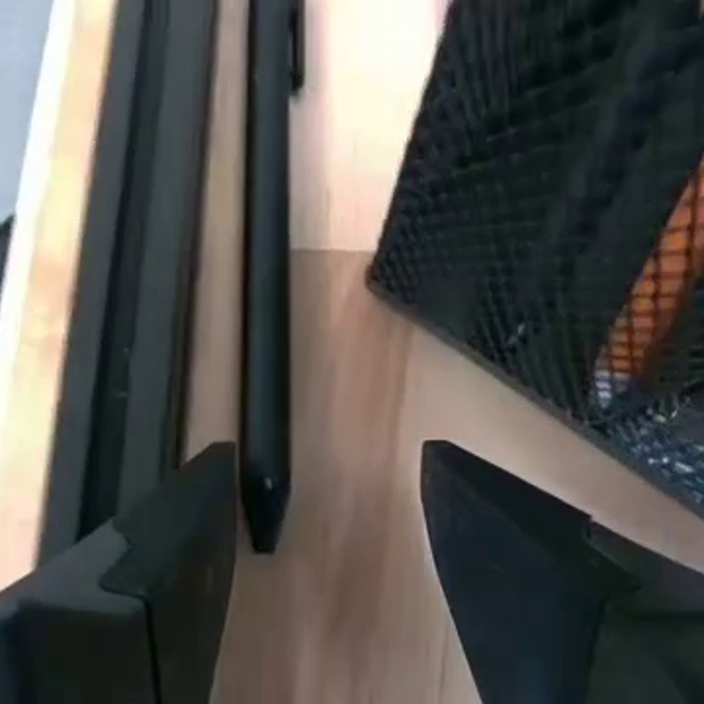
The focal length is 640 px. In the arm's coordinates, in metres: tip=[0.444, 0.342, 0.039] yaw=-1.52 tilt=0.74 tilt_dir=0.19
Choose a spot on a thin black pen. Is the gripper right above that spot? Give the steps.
Thin black pen: at (264, 352)
Going straight down, the gripper lands at: (334, 485)
Gap right in the image ≈ -0.013 m
Gap up in the image ≈ 0.025 m
Image right, in the arm's axes = (cos(yaw), sin(yaw)) = (cos(-1.52), sin(-1.52)) = (0.051, -0.999)
Image up, in the arm's axes = (-sin(yaw), cos(yaw)) = (0.999, 0.051)
Move = gap right × image right + gap up × image up = -0.013 × (0.051, -0.999) + 0.025 × (0.999, 0.051) = (0.024, 0.014) m
Target = tip + move = (0.444, 0.342) + (0.024, 0.014) = (0.468, 0.356) m
Distance to move = √(0.024² + 0.014²) = 0.028 m
Lined up (within 0.02 m)? 0.028 ≥ 0.02, so no
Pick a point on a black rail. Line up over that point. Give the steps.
Black rail: at (155, 255)
Going straight down, the gripper lands at: (334, 485)
Gap right in the image ≈ -0.033 m
Gap up in the image ≈ 0.042 m
Image right, in the arm's axes = (cos(yaw), sin(yaw)) = (cos(-1.52), sin(-1.52)) = (0.051, -0.999)
Image up, in the arm's axes = (-sin(yaw), cos(yaw)) = (0.999, 0.051)
Move = gap right × image right + gap up × image up = -0.033 × (0.051, -0.999) + 0.042 × (0.999, 0.051) = (0.040, 0.035) m
Target = tip + move = (0.444, 0.342) + (0.040, 0.035) = (0.484, 0.377) m
Distance to move = √(0.040² + 0.035²) = 0.053 m
Lined up already (within 0.02 m)? 0.053 ≥ 0.02, so no
